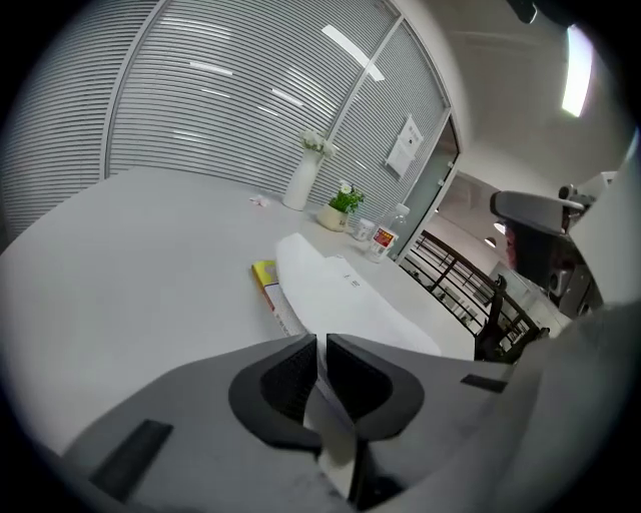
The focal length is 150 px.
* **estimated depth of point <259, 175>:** 72.4 cm
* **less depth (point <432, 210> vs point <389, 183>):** point <389, 183>
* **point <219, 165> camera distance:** 58.8 cm
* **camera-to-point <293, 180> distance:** 55.8 cm
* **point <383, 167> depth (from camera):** 109.9 cm
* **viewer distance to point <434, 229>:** 443.8 cm
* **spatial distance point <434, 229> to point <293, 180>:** 562.0 cm
